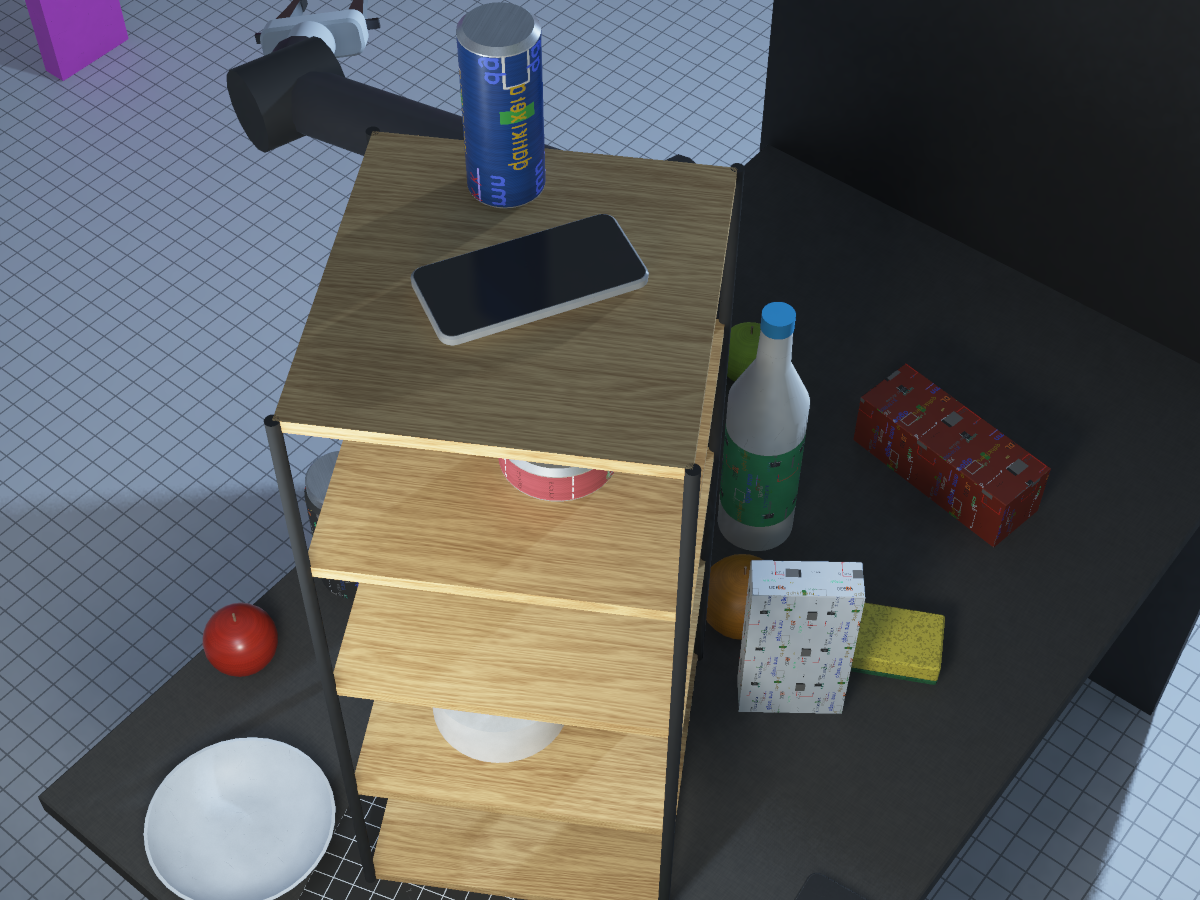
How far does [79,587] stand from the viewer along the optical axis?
2.509 meters

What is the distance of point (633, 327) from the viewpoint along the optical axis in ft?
3.703

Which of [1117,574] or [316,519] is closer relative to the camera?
[316,519]

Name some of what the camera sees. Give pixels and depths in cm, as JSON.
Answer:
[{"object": "bottle", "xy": [764, 440], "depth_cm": 164.6}, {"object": "phone", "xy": [528, 279], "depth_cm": 114.4}]

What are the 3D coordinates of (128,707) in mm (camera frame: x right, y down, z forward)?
(-630, 344, 2385)

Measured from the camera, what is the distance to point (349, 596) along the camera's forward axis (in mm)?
1731

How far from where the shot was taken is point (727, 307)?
132.4 centimetres

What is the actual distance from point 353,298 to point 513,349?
11.3cm

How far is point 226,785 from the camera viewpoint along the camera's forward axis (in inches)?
63.07

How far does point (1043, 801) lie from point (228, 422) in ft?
4.271

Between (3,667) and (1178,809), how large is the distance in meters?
1.569

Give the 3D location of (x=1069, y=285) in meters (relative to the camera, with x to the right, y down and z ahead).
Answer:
(0.524, -0.184, 1.992)

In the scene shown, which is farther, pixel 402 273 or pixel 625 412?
pixel 402 273

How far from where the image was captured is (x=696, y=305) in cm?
114.1

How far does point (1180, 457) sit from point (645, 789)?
758 millimetres

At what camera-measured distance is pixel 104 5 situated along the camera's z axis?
319.7 cm

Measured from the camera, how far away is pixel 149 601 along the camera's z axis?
2.494 meters

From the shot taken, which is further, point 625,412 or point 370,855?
point 370,855
